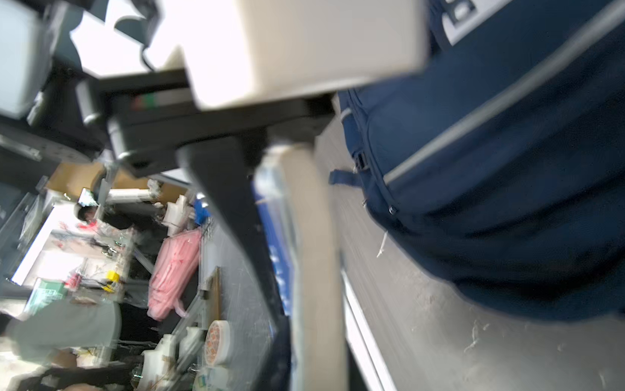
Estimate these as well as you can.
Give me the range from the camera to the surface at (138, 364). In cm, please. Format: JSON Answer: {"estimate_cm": 105.6}
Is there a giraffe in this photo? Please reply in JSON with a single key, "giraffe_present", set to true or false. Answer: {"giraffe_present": false}
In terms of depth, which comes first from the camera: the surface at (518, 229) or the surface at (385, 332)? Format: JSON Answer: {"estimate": "surface at (518, 229)"}
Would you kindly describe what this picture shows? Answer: A tilted, partly blurred close-up shows a black and white gripper mechanism beside a navy blue bag with a grey stripe on a grey surface, with a pink item and assorted clutter in the background.
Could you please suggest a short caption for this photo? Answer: Gripper in a cluttered workspace
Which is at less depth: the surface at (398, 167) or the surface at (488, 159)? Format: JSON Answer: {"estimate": "surface at (488, 159)"}
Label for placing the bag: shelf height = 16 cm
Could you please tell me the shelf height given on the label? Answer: 16 cm
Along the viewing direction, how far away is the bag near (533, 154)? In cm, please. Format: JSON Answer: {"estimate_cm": 18.8}
